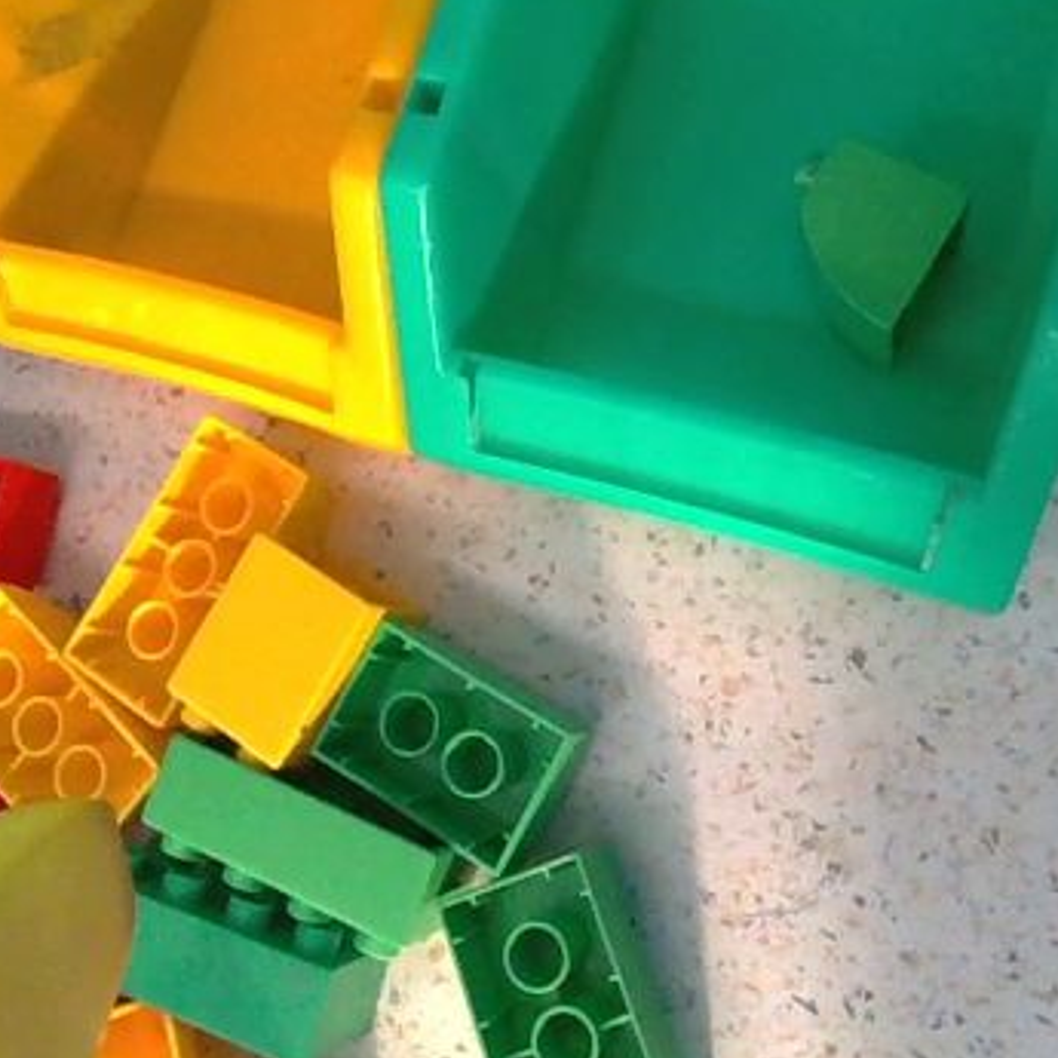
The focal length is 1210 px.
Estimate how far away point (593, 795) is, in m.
0.255
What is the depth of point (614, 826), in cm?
25.3
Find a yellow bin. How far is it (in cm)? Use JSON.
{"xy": [139, 65], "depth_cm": 30.5}
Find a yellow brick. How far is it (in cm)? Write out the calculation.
Location: (283, 639)
Edge pixels: (223, 734), (323, 572)
Apparent span = √((323 − 223)² + (734 − 572)²) = 190 px
True span ≈ 3.9 cm
Depth = focal length × true span / apparent span = 1210 × 3.9 / 190 = 24.8 cm
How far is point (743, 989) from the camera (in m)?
0.239
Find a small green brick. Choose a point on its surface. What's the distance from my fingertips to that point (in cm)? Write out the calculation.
Where the fingertips would meet: pixel (596, 860), depth ≈ 9.3 cm
Small green brick: pixel (243, 817), depth ≈ 24.1 cm
Forward = object depth − fingertip depth = 24.1 − 9.3 = 14.8 cm
Right of the fingertips ≈ -6.9 cm
Down from the fingertips ≈ 4.7 cm
Total distance = √(forward² + right² + down²) = √(14.8² + (-6.9)² + 4.7²) = 17.0 cm
